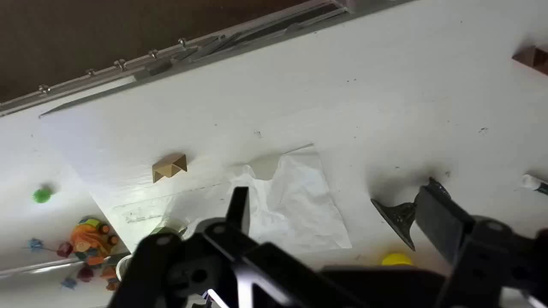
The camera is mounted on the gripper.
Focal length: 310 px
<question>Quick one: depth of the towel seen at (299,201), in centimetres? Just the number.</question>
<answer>51.3</answer>
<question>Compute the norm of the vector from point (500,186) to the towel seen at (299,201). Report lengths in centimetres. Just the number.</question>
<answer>29.9</answer>
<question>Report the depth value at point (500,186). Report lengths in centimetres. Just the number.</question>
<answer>46.8</answer>
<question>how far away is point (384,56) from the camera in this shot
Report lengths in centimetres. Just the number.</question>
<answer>39.0</answer>
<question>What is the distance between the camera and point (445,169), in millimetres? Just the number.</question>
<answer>462</answer>
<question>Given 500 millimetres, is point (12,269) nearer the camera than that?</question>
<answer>no</answer>
